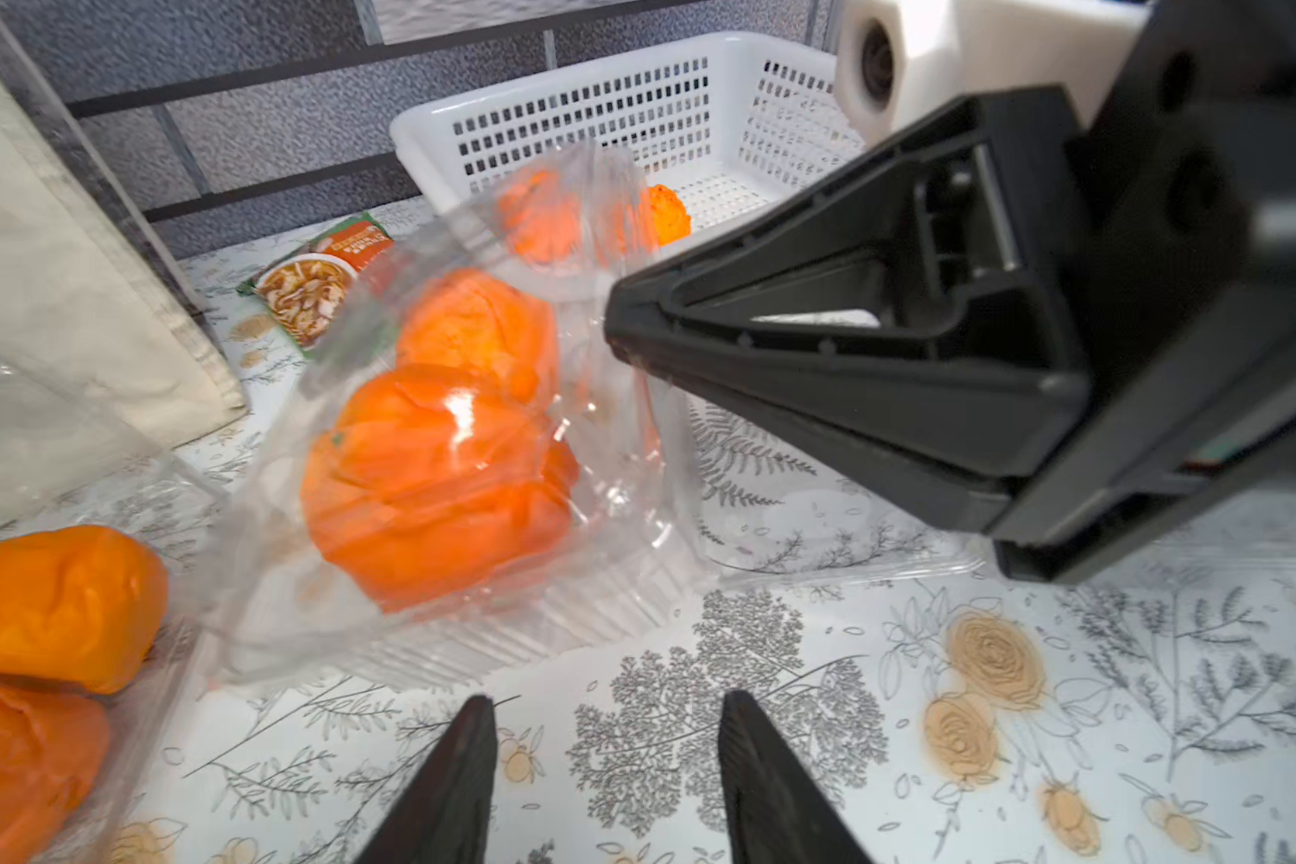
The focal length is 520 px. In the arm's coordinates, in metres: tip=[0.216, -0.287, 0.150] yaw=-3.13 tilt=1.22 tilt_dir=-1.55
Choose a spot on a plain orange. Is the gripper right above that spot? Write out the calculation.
Plain orange: pixel (58, 603)
Where the gripper would land: (611, 829)
Gap right in the image ≈ -0.205 m
Gap up in the image ≈ 0.056 m
Image right, in the arm's axes = (cos(yaw), sin(yaw)) = (cos(-3.13), sin(-3.13)) = (-1.000, -0.012)
Image up, in the arm's axes = (-sin(yaw), cos(yaw)) = (0.012, -1.000)
Move = gap right · image right + gap up · image up = -0.205 · (-1.000, -0.012) + 0.056 · (0.012, -1.000) = (0.206, -0.054) m
Goal = tip + move = (0.216, -0.287) + (0.206, -0.054) = (0.422, -0.341) m
Distance to move = √(0.206² + (-0.054)²) = 0.213 m
Lined up (within 0.02 m)? 0.213 ≥ 0.02, so no
